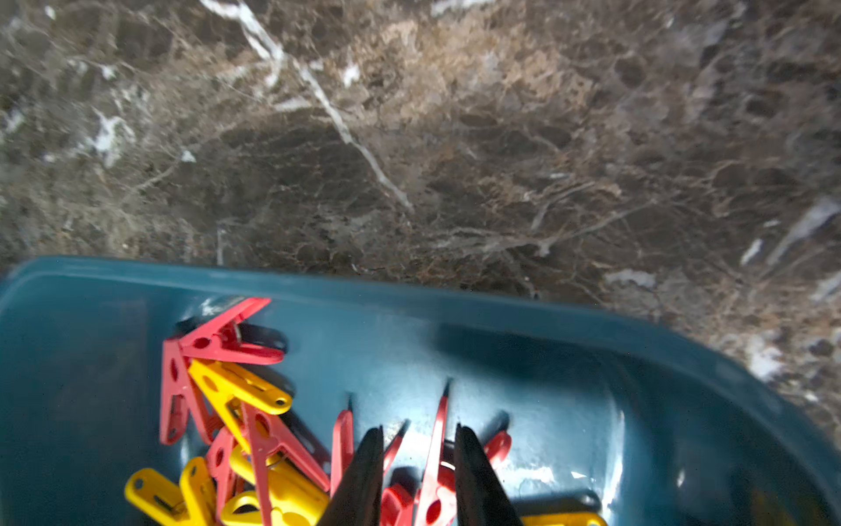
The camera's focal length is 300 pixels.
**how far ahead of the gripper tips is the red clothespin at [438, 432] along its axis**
20 millimeters

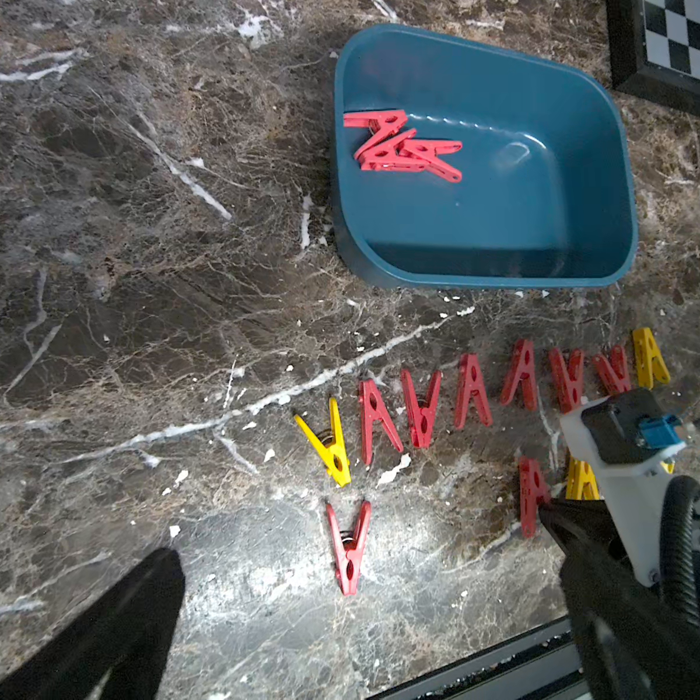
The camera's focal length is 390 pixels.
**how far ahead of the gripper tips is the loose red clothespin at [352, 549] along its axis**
115 millimeters

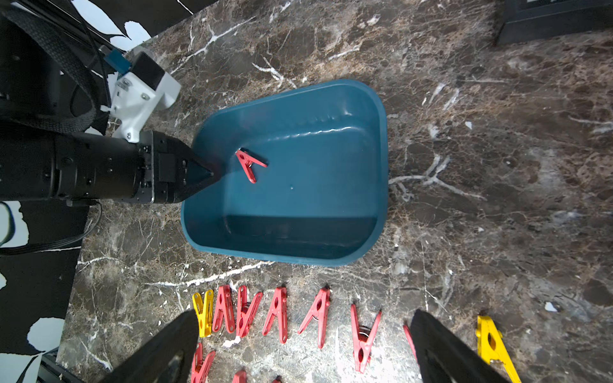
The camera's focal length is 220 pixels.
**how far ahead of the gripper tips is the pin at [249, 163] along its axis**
235 millimeters

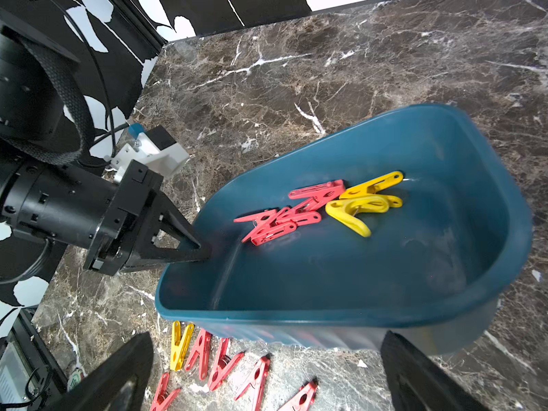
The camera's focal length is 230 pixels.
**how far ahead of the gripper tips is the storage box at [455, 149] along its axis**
90 millimeters

